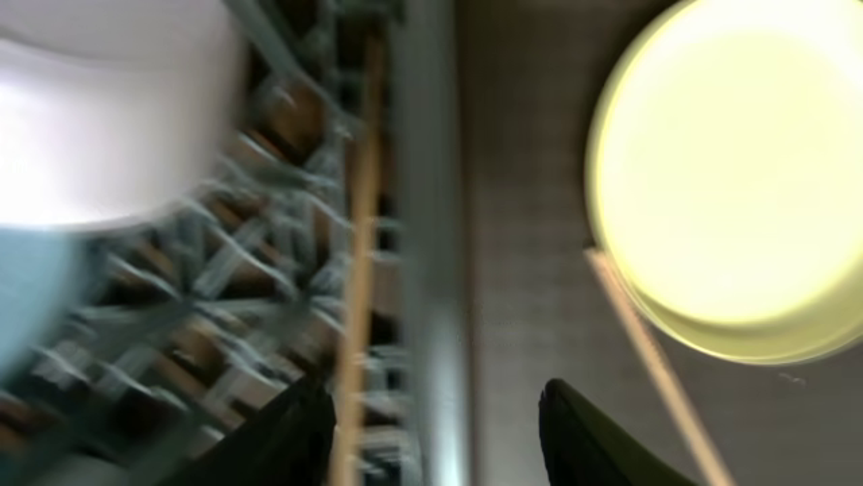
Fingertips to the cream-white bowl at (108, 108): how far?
10.9 centimeters.
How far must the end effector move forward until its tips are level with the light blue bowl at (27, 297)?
4.4 centimeters.
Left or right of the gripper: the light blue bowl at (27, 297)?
Left.
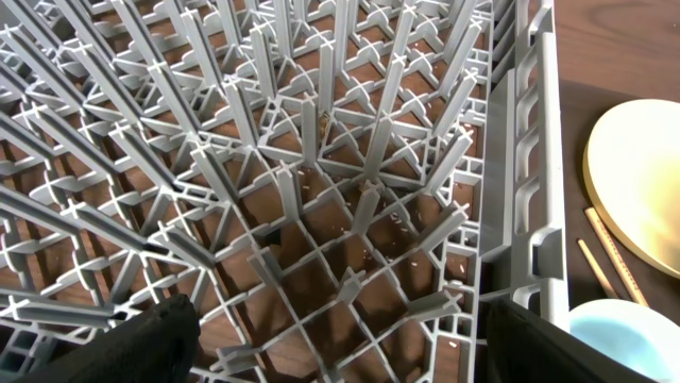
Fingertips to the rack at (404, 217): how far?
19.4 centimeters.
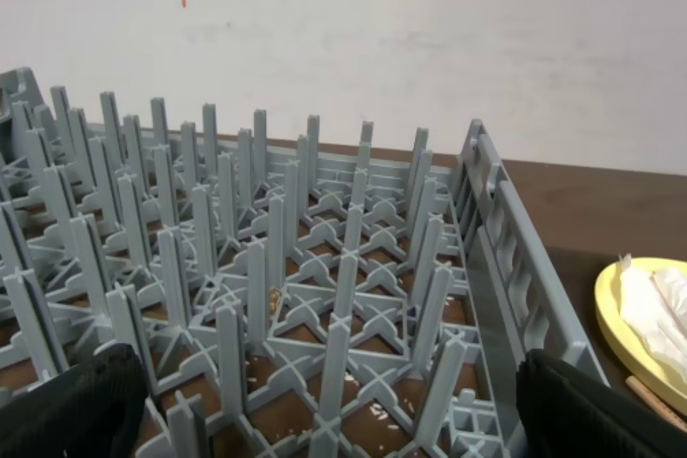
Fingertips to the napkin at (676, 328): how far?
35.0 centimeters.
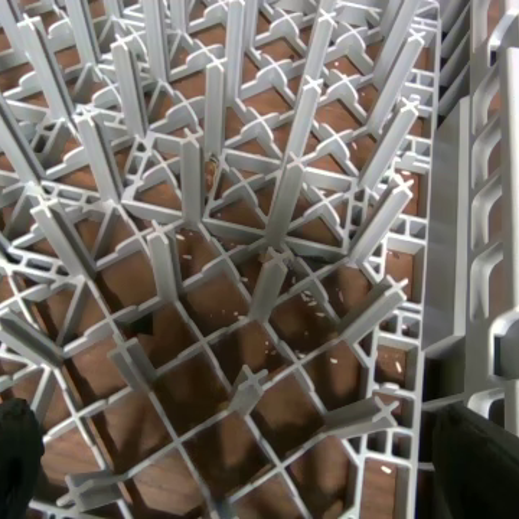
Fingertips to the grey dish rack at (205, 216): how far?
21.7 centimeters.
